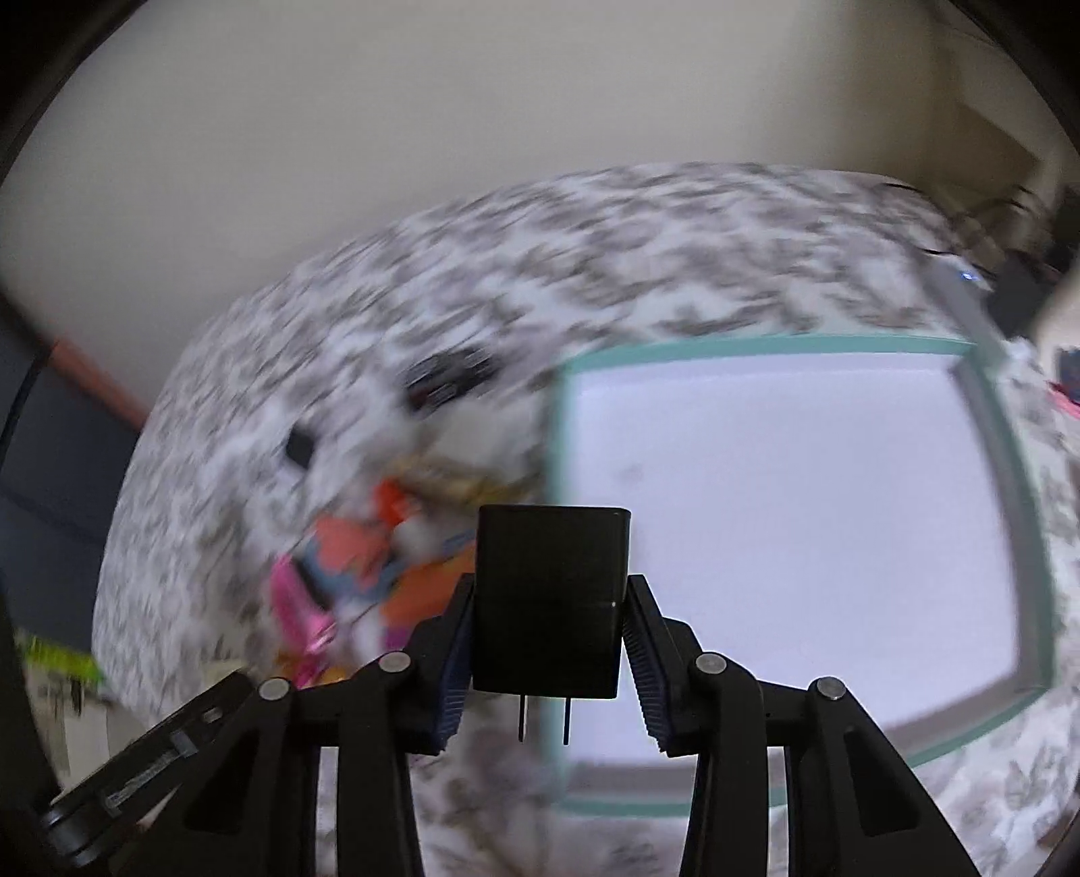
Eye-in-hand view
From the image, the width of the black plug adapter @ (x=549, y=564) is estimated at 4 cm.
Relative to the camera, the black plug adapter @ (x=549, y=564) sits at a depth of 10 cm.
